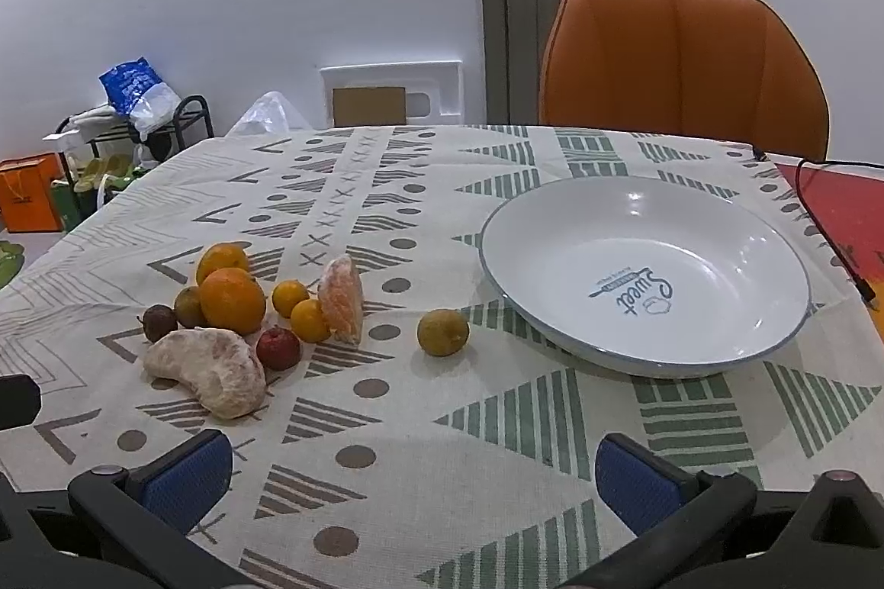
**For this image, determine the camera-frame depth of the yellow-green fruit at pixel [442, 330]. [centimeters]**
30.6 centimeters

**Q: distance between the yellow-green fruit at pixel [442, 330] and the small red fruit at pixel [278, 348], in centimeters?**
9.1 centimeters

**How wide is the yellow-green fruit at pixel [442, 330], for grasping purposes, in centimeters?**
2.8 centimeters

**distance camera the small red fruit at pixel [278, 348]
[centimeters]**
31.0 centimeters

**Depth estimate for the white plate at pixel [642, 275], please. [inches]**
13.9 inches

